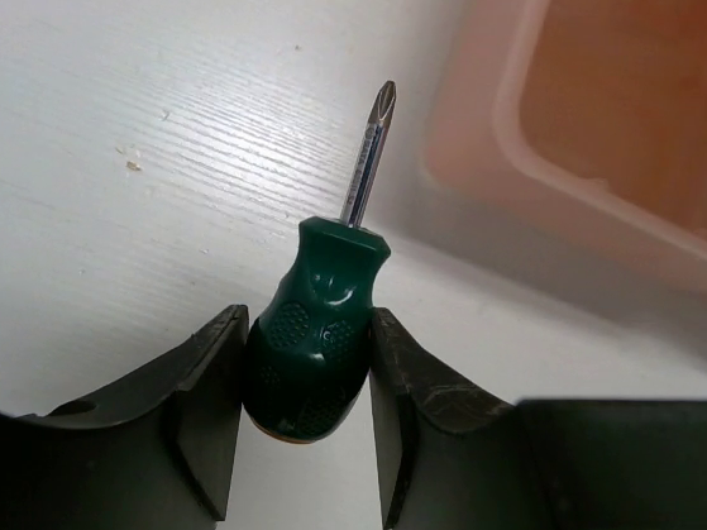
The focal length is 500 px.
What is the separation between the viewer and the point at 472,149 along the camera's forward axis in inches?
11.03

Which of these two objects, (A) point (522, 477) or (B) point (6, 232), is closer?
(A) point (522, 477)

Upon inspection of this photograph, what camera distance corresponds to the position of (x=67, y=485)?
1.96 inches

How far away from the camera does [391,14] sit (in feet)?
0.866

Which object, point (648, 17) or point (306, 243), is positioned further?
point (648, 17)

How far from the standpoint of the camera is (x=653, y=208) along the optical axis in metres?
0.315

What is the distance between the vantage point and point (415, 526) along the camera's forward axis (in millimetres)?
69

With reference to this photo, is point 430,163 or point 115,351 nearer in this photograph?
point 115,351

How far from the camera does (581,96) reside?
298 mm

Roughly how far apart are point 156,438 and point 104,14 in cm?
22.8

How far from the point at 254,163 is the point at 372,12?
0.103 metres

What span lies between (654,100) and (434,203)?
0.161 metres

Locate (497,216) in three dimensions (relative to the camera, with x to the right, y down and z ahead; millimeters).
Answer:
(81, -27, 286)

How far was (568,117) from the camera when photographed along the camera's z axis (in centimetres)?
29.6

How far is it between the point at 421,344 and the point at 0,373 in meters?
0.207

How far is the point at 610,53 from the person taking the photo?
30.2 centimetres

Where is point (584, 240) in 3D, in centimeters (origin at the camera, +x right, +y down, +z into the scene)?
(13.5, -1.4, 29.7)
